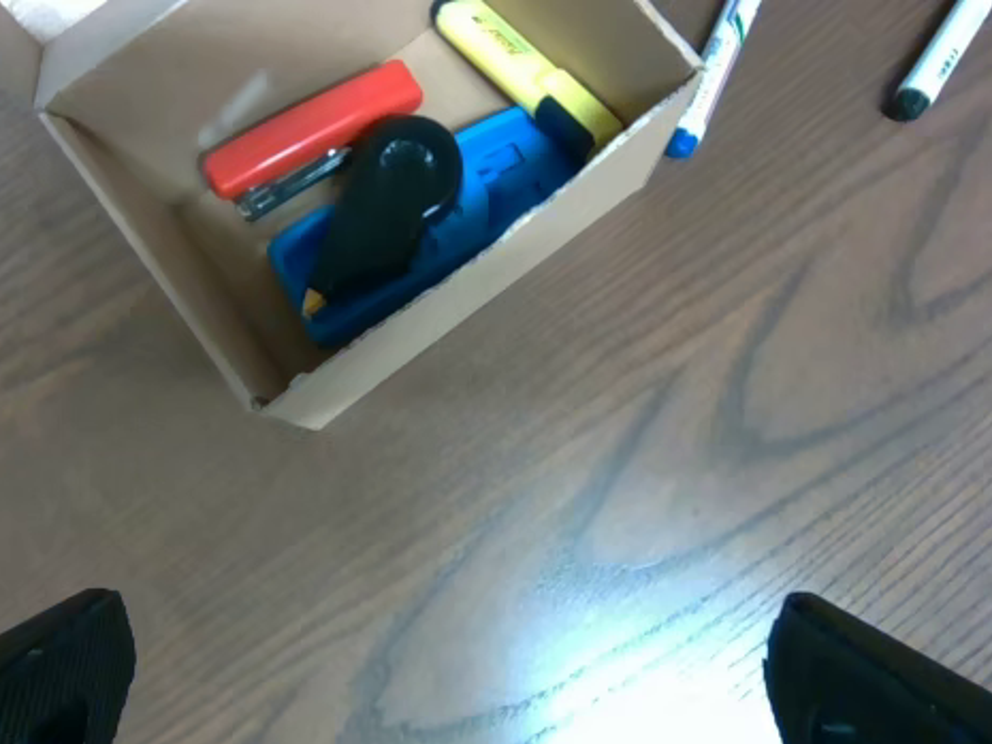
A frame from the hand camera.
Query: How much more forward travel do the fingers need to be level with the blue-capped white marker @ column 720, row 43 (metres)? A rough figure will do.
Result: 0.29
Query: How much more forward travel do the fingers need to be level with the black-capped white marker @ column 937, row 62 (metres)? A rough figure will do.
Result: 0.28
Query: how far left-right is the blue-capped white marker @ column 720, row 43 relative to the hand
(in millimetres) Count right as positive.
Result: 129
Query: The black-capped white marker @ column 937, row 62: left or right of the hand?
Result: right
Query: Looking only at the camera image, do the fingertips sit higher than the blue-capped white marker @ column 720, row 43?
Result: no
